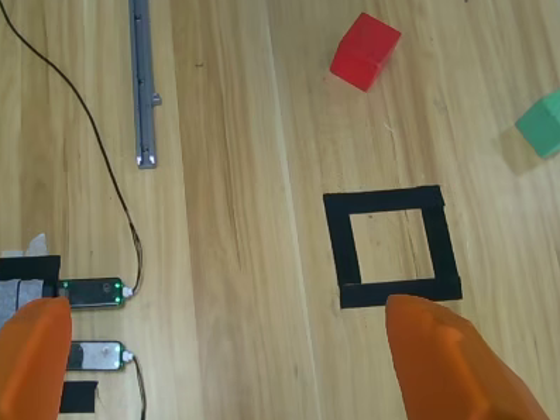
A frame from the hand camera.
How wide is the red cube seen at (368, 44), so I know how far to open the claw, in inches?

Best guess: 1.6 in.

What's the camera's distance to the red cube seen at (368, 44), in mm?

Its depth is about 469 mm.

